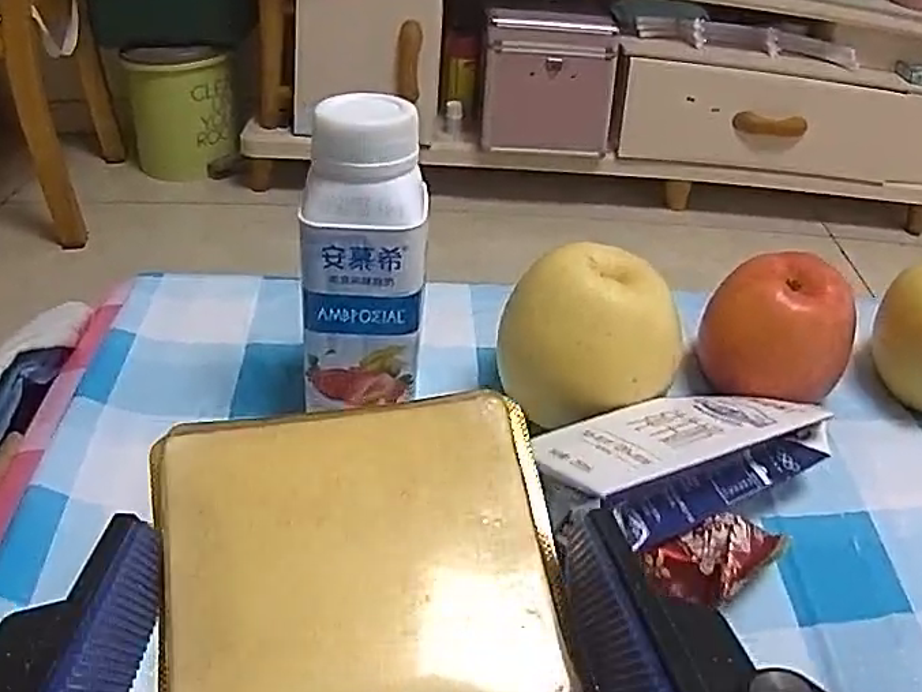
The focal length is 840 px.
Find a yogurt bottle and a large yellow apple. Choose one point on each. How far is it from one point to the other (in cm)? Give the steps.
Yogurt bottle: pixel (362, 220), depth ≈ 30.1 cm
Large yellow apple: pixel (588, 336), depth ≈ 31.7 cm
Difference in the image plane ≈ 9.7 cm
Depth difference = 31.7 − 30.1 = 1.6 cm
Straight-line distance = √(difference in the image plane² + depth difference²) = √(9.7² + 1.6²) = 9.8 cm
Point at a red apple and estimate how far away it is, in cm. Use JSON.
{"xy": [778, 324], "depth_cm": 33.5}
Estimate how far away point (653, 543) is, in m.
0.27
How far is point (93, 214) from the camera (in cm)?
145.5
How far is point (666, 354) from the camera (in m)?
0.32
